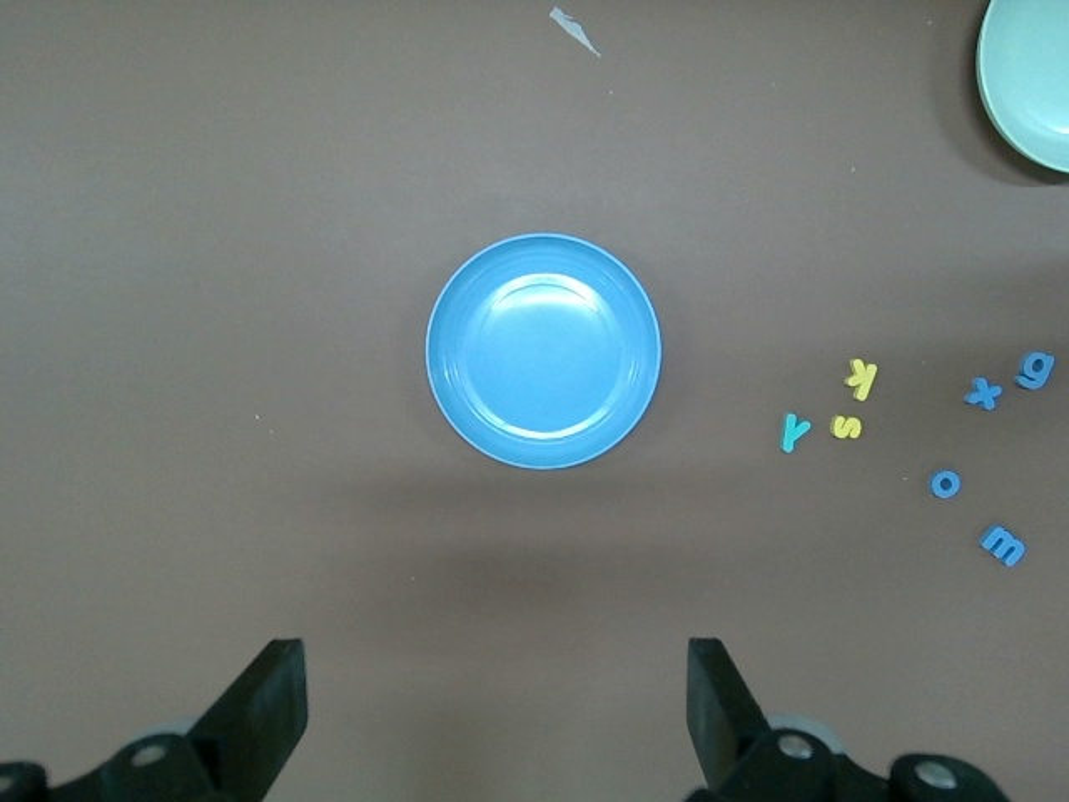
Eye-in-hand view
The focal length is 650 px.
1. Grasp planning: width of the blue plate near (543, 351) (centimeters)?
19.9
2. Depth to the blue plate near (543, 351), please. Give it in centimeters.
56.0
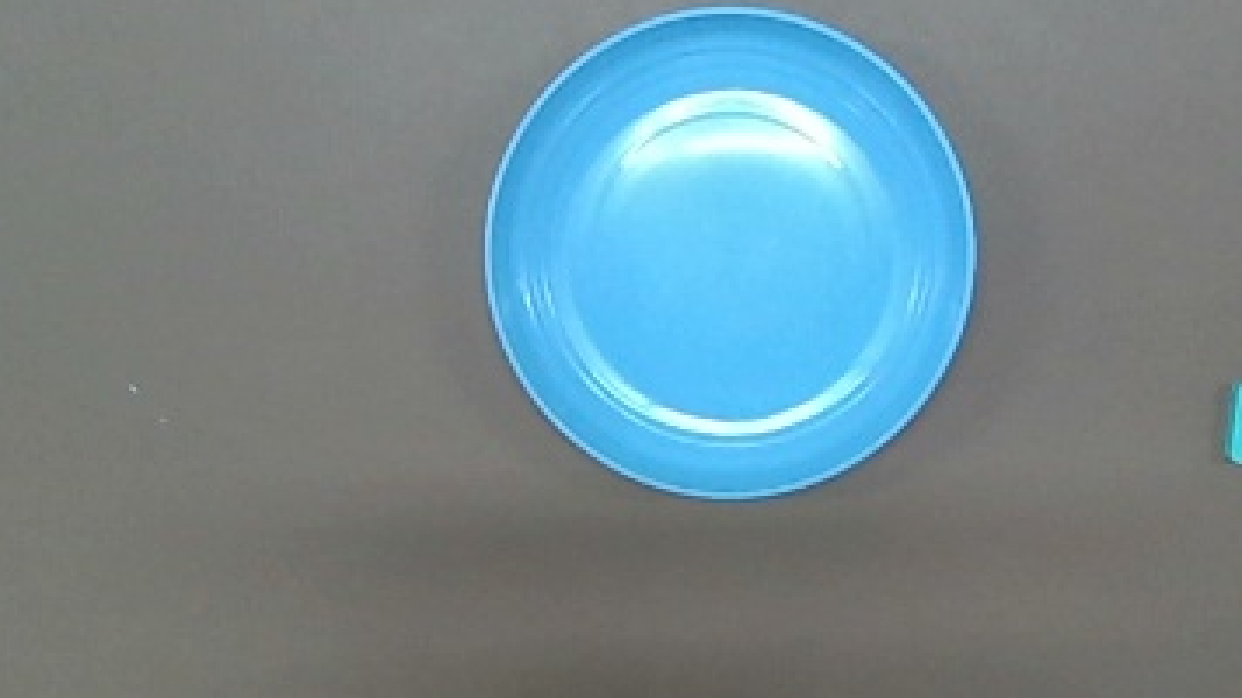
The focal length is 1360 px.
3. Depth to the blue plate near (730, 253), please. Give it in centimeters.
56.1
